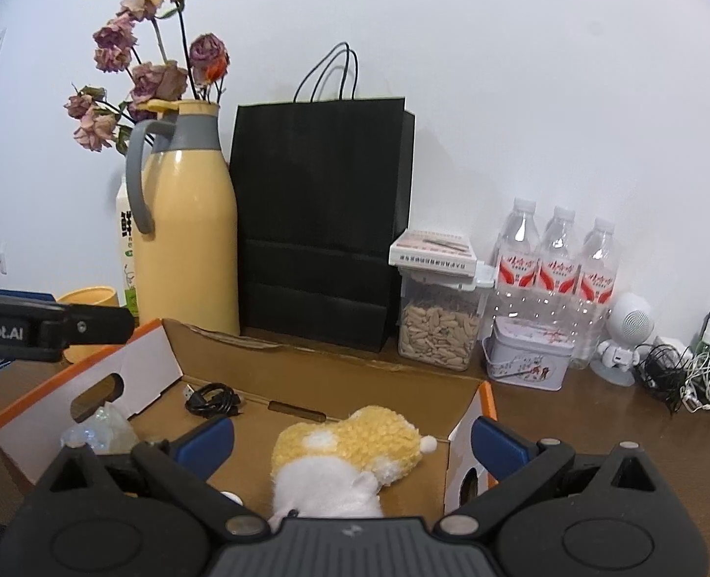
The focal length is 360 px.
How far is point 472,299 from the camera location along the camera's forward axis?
417 mm

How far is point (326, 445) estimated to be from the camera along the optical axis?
0.674 feet

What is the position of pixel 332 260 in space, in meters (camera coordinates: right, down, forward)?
(-0.029, -0.036, 0.469)

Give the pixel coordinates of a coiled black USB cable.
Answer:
(214, 399)

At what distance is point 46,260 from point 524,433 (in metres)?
1.306

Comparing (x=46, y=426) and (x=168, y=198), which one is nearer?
(x=46, y=426)

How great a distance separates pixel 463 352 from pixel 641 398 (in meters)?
0.291

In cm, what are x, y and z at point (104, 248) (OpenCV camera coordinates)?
(-62.0, -11.9, 75.1)

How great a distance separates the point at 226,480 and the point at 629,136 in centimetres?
66.8

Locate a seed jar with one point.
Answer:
[439, 322]

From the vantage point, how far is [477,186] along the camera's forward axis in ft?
1.650

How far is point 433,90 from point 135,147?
41.0cm

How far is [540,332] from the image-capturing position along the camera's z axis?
421mm

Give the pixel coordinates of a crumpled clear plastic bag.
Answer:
[103,427]

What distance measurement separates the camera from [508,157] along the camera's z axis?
1.565 ft

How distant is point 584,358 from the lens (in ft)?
1.524

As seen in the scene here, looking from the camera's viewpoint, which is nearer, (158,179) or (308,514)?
(308,514)

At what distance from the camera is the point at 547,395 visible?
39.3 cm

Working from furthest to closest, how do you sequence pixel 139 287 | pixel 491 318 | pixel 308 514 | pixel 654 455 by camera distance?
pixel 491 318 > pixel 139 287 > pixel 654 455 > pixel 308 514

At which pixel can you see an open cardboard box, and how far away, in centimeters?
(353, 371), 30.5 centimeters

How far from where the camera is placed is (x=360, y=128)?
0.419 m

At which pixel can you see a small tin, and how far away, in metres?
(530, 361), 0.402 metres
